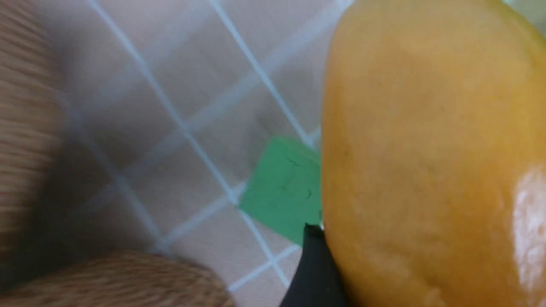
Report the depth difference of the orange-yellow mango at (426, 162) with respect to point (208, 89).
-12.6 centimetres
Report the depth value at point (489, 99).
7.0 centimetres
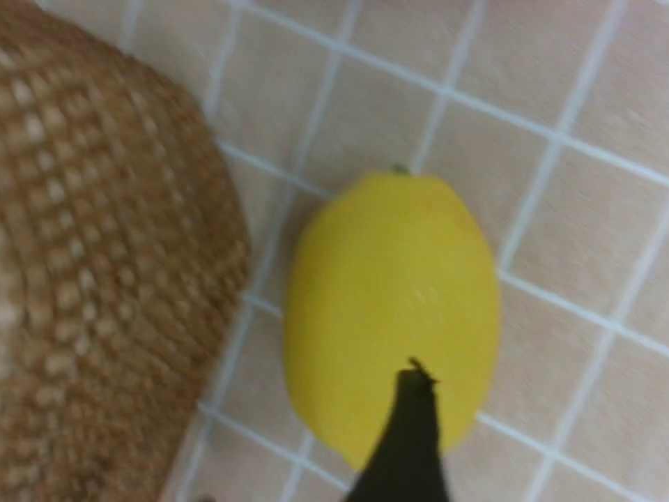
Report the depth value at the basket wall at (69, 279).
13.6 centimetres
